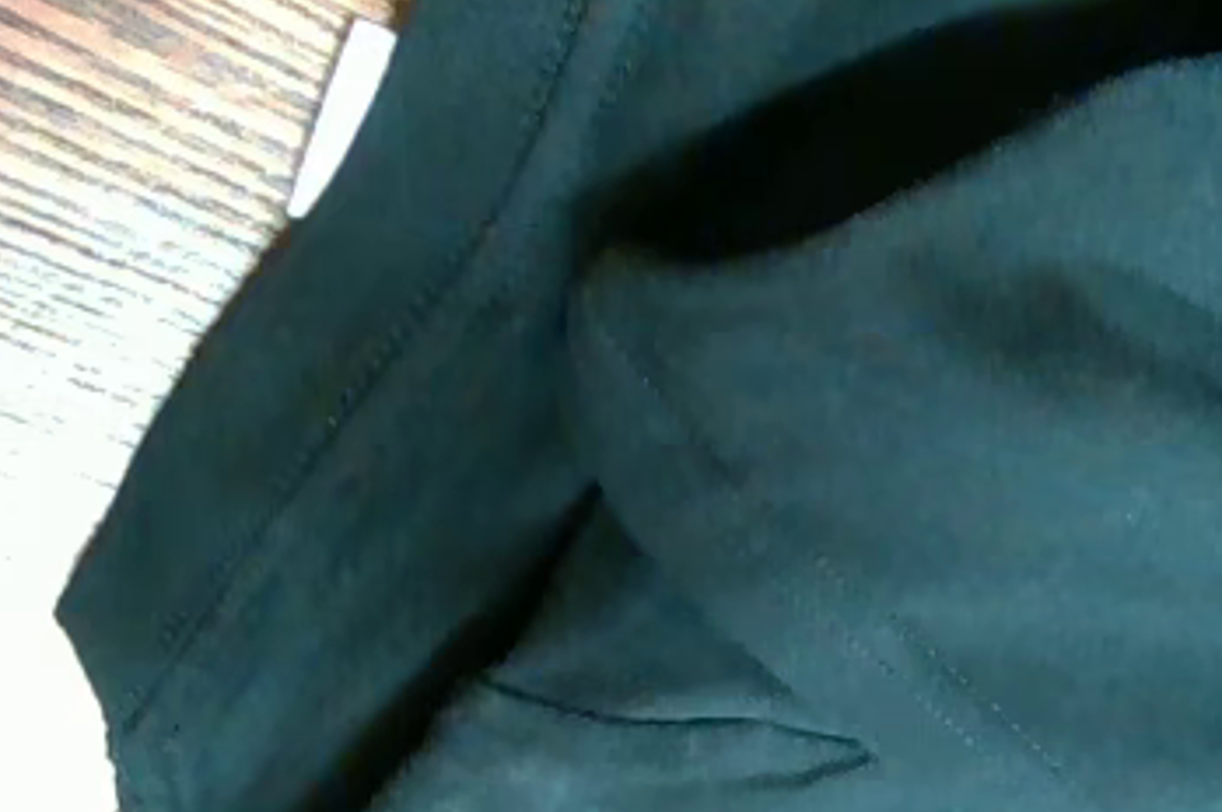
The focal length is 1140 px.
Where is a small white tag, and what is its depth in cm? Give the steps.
Position in the image: (362, 61)
Edges: (302, 215), (376, 26)
Size in the image = √((376 − 302)² + (215 − 26)²) = 203 px
Actual size ≈ 2.5 cm
Depth = focal length × actual size / size in the image = 1140 × 2.5 / 203 = 14.0 cm
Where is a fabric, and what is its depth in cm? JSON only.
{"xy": [954, 463], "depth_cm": 15.0}
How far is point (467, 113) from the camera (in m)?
0.14
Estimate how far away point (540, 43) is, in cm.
13.6
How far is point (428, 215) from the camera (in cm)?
14.6
